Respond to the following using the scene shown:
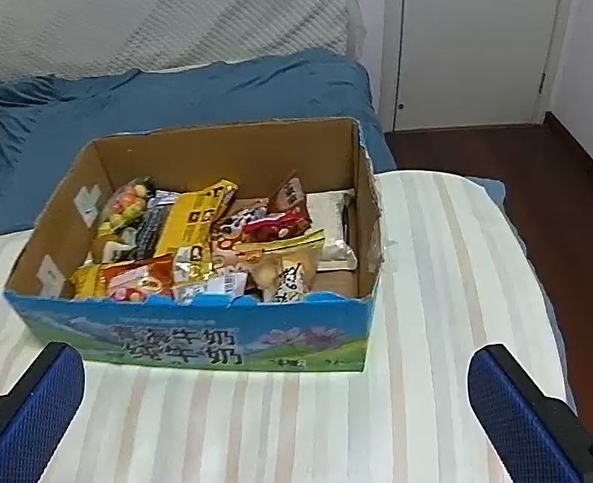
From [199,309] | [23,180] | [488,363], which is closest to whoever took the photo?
[488,363]

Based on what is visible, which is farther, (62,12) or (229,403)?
(62,12)

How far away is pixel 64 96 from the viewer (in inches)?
67.08

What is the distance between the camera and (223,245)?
1.861 feet

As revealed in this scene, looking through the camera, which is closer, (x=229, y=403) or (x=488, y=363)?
(x=488, y=363)

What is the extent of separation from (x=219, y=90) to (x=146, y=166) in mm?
1179

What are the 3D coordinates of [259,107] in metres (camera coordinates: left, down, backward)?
(0.132, -0.478, -1.627)

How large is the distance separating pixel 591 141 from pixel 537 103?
40.5cm

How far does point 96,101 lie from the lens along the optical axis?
5.456 feet

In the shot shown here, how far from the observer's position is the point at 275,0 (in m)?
1.69

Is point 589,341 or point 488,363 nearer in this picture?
point 488,363

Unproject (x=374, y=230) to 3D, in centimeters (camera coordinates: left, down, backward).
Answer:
(-7.6, -1.0, -44.9)

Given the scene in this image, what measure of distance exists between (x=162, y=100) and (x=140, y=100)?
8.9 centimetres

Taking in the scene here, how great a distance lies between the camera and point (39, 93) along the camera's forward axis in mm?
1704

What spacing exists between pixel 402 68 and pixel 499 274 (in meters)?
1.70

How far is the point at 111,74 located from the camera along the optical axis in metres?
1.82

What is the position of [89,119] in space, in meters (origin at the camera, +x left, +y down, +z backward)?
(0.770, -0.449, -1.584)

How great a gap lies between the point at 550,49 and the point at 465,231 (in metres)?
1.86

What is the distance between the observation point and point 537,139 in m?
2.08

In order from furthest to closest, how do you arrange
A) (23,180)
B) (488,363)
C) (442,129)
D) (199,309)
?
(442,129) → (23,180) → (199,309) → (488,363)

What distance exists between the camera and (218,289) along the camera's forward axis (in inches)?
19.41

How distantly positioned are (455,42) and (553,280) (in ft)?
3.65

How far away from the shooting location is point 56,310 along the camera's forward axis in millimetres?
413
